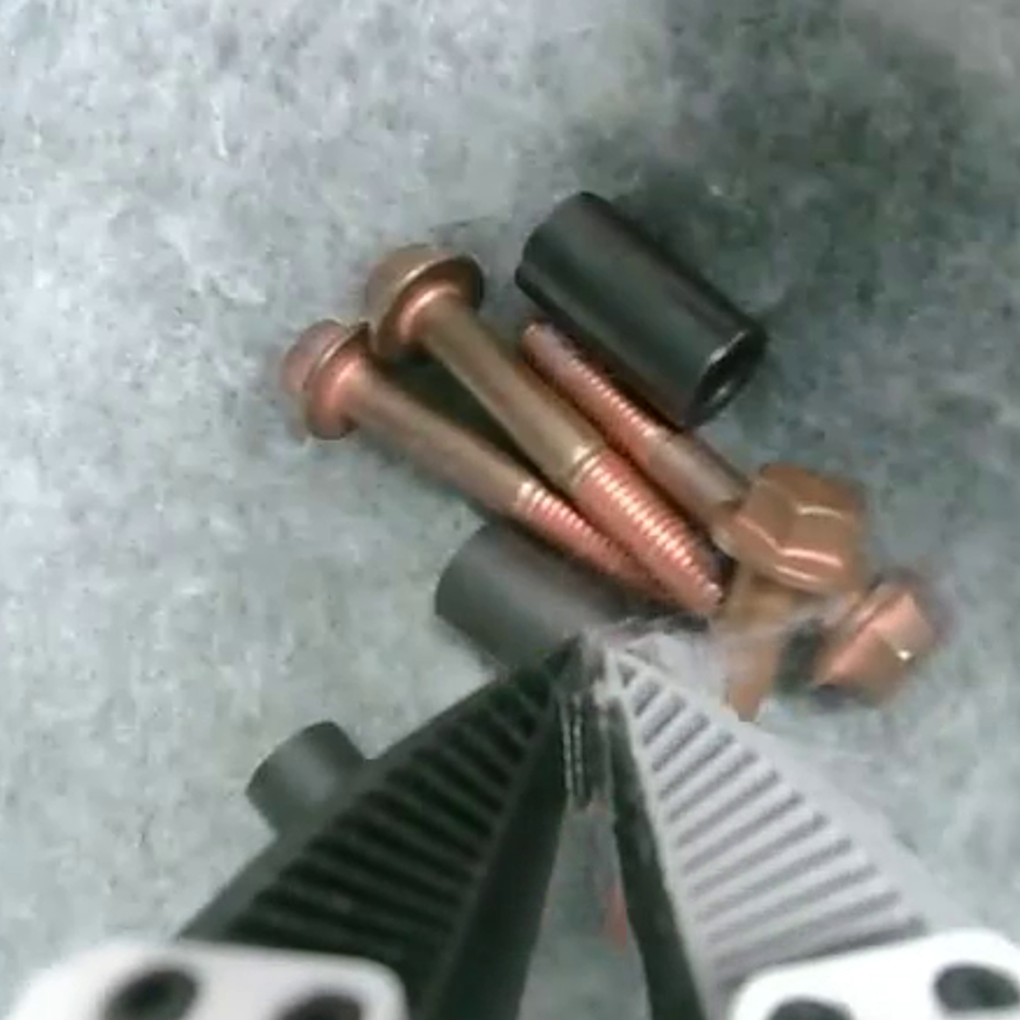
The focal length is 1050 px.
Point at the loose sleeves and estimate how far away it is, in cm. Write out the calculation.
Location: (639, 306)
Edge pixels: (538, 224), (737, 393)
Apparent size = √((737 - 538)² + (393 - 224)²) = 261 px
True size ≈ 3.6 cm
Distance = focal length × true size / apparent size = 1050 × 3.6 / 261 = 14.5 cm
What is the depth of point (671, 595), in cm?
14.0
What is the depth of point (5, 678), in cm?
20.1
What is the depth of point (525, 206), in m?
0.159
